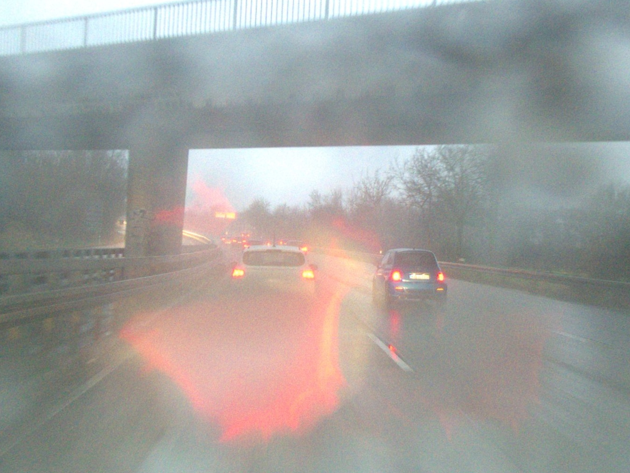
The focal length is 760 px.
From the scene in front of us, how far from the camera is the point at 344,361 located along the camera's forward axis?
1346cm

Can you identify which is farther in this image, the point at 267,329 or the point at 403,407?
the point at 267,329

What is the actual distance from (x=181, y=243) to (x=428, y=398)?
21.5m

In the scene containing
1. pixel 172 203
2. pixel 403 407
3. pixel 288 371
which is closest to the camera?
pixel 403 407

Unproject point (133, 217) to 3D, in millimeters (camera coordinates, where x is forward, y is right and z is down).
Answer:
(23158, -5564, -554)

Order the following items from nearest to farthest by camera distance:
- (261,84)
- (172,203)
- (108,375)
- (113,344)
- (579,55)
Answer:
(108,375)
(113,344)
(579,55)
(261,84)
(172,203)

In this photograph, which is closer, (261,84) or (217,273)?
(217,273)

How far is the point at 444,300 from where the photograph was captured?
19.2 meters

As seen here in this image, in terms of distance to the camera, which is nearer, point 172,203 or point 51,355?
point 51,355

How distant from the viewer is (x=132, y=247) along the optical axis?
23148 mm

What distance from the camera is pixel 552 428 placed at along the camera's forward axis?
21.9ft

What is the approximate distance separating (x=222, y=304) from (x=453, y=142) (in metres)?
13.0

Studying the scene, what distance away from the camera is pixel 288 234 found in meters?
13.7

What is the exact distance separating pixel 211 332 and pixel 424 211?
7.76m

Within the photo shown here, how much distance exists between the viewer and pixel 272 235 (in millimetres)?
13616

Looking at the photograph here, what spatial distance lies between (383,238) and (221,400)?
7.37 metres

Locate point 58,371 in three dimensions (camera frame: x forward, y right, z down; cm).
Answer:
(861, -292, 146)

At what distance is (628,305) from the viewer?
2235 centimetres

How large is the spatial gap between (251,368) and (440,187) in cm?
801

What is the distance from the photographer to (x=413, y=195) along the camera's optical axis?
63.1 feet

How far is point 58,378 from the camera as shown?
806 centimetres

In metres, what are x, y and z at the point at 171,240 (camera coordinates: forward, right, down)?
(28.11, -5.32, 0.15)

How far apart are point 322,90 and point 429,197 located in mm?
3725
